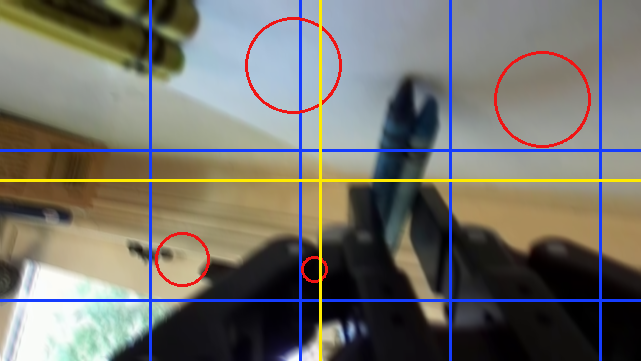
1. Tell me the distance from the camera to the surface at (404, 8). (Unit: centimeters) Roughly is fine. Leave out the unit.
9
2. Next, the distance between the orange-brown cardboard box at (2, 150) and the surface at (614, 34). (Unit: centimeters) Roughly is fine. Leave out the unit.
33
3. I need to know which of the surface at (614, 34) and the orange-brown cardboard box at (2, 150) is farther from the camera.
orange-brown cardboard box at (2, 150)
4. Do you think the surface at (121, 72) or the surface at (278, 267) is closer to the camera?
surface at (278, 267)
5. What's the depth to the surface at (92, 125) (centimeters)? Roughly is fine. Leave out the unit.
28
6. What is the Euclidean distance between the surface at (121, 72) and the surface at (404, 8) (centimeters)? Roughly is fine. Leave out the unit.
11
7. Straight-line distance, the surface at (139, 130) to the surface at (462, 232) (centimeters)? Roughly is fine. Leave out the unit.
21
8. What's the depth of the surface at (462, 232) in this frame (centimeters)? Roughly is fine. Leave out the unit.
13
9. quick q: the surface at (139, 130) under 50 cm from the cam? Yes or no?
Yes.
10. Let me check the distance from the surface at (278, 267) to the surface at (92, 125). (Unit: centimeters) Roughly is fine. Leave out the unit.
22
